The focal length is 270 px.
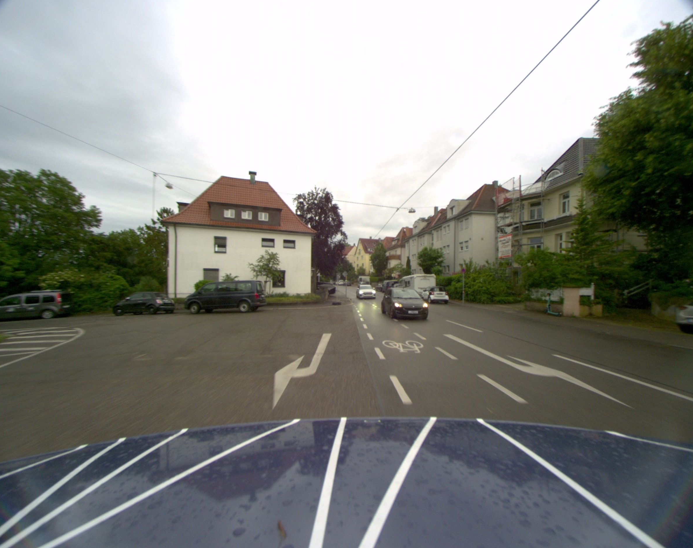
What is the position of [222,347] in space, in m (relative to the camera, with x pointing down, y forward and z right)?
(2.01, 7.15, -3.40)

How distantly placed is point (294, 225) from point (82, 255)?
65.2 ft

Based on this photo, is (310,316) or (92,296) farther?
(92,296)

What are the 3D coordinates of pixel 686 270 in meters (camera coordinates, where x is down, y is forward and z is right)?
(-0.20, 16.25, 20.59)

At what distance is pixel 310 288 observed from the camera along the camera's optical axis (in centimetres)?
2589

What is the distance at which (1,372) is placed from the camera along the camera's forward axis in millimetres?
5659

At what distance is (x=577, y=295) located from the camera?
1384 cm

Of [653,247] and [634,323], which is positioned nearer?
[634,323]

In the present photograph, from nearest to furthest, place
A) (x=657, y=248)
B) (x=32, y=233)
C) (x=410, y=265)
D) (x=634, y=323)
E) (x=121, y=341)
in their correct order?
1. (x=121, y=341)
2. (x=634, y=323)
3. (x=657, y=248)
4. (x=32, y=233)
5. (x=410, y=265)

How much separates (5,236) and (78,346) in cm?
2032

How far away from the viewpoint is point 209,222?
73.7 feet

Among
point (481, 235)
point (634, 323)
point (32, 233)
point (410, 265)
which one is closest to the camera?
point (634, 323)

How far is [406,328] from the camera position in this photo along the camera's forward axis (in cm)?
999

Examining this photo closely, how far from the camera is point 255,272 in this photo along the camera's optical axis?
22.1m

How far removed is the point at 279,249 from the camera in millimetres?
24778

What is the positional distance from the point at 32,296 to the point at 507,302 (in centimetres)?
3322

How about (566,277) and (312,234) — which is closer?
(566,277)

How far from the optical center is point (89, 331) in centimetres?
1053

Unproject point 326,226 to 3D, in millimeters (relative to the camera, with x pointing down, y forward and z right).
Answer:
(-5445, 31053, -2295)

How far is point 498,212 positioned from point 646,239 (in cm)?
1249

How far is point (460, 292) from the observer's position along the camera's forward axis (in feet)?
81.1

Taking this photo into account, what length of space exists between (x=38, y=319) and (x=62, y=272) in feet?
12.2

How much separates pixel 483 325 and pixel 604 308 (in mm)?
8714
